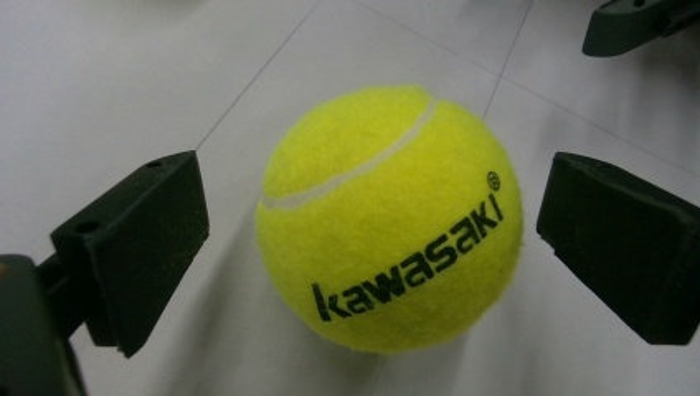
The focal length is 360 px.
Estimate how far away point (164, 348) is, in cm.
10.4
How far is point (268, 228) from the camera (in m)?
0.077
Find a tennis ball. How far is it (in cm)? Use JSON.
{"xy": [390, 215], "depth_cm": 6.4}
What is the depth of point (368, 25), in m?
0.169
